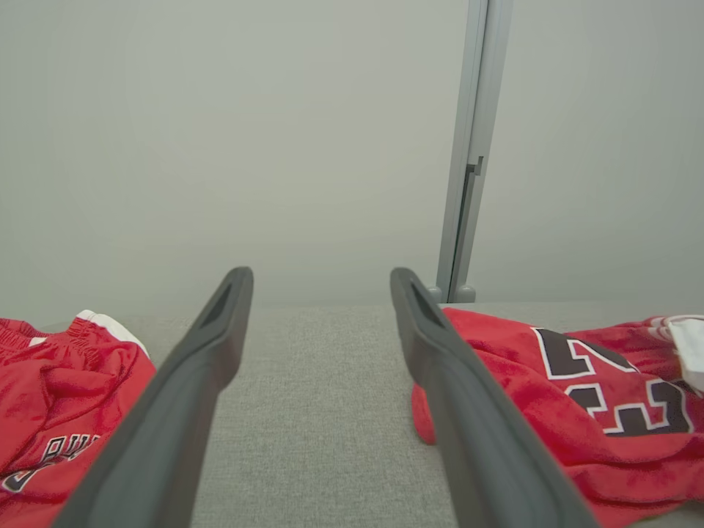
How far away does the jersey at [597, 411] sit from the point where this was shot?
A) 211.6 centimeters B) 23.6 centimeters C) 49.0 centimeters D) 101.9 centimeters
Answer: B)
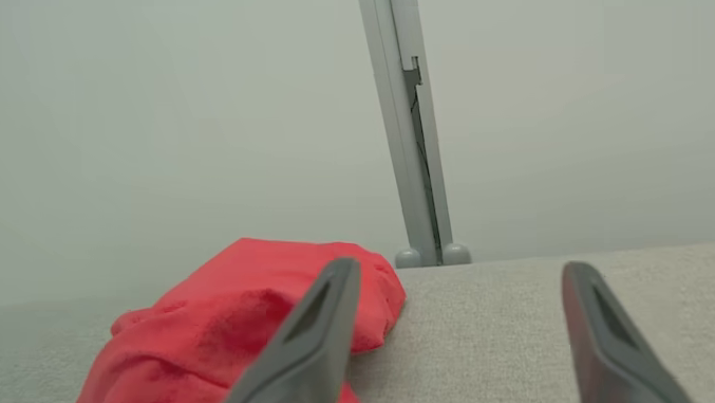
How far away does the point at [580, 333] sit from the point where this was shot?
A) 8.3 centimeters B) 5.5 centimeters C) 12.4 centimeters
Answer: A)
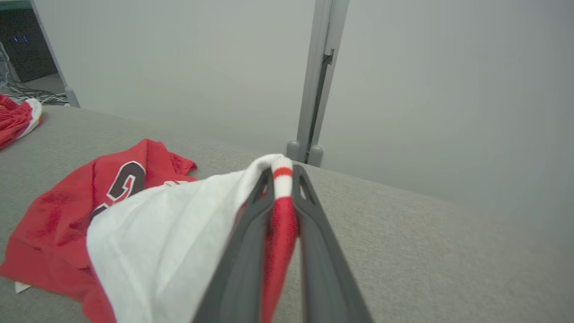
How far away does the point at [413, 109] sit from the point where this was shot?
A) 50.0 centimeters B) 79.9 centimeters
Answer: A)
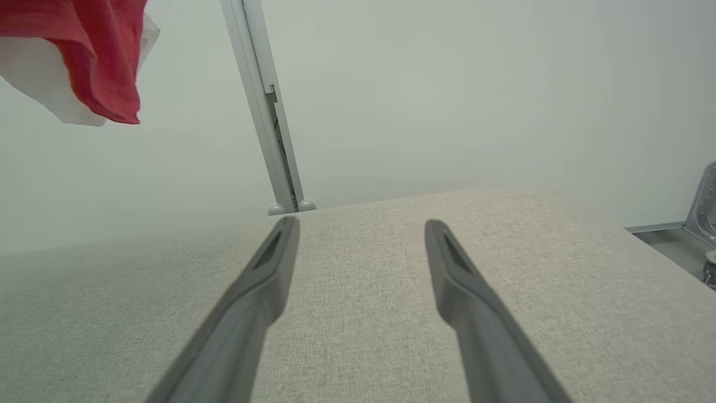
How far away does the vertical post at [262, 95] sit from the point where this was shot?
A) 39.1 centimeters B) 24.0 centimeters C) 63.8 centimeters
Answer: C)
